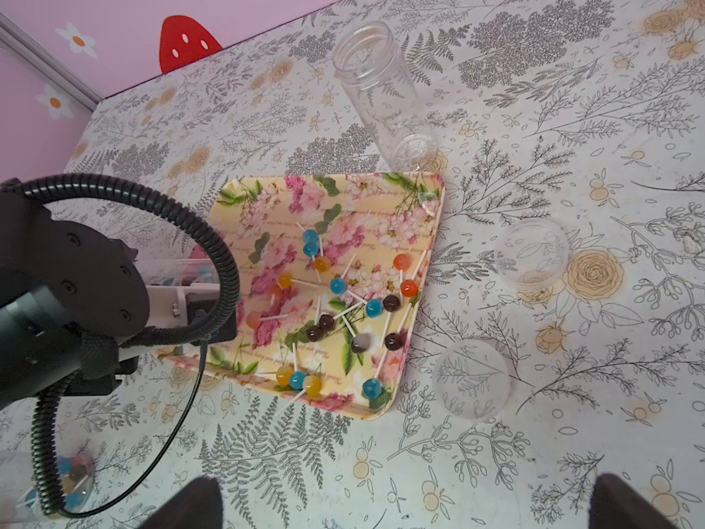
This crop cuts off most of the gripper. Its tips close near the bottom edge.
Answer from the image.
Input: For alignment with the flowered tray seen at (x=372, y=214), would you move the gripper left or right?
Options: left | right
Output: left
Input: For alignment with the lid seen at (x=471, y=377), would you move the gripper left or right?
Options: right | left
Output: right
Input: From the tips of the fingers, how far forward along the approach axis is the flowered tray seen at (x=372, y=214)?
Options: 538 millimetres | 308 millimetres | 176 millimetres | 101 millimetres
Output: 308 millimetres
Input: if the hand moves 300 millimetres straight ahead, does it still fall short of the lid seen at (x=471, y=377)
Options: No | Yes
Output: No
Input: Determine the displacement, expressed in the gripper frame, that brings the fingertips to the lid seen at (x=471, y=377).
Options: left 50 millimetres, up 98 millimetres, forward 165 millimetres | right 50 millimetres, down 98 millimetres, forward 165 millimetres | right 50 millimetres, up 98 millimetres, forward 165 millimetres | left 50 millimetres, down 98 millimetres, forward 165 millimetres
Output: right 50 millimetres, down 98 millimetres, forward 165 millimetres
